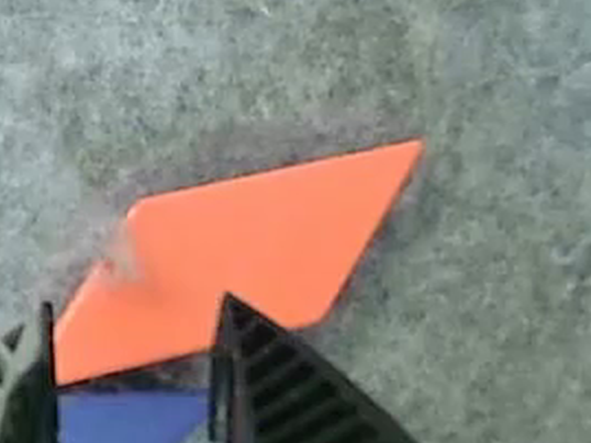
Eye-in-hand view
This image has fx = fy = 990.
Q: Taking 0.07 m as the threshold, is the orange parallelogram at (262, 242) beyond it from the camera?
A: yes
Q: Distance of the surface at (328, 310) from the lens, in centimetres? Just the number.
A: 16.2
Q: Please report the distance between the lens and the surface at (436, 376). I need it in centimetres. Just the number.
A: 17.5
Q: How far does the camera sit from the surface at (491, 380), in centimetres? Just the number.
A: 17.7
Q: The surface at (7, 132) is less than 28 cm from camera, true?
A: yes
